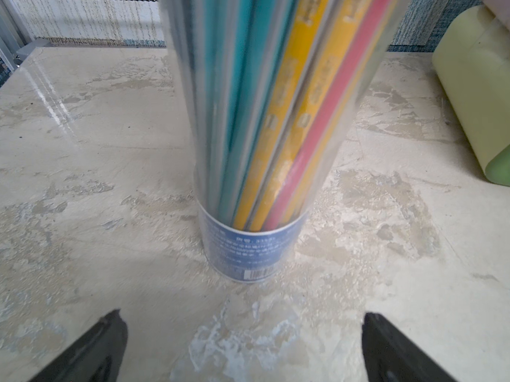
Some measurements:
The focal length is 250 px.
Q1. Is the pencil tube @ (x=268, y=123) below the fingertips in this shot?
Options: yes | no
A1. no

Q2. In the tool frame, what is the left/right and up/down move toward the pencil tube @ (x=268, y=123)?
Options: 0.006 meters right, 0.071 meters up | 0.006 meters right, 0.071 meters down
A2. 0.006 meters right, 0.071 meters up

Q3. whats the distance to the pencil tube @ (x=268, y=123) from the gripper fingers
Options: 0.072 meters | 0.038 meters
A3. 0.072 meters

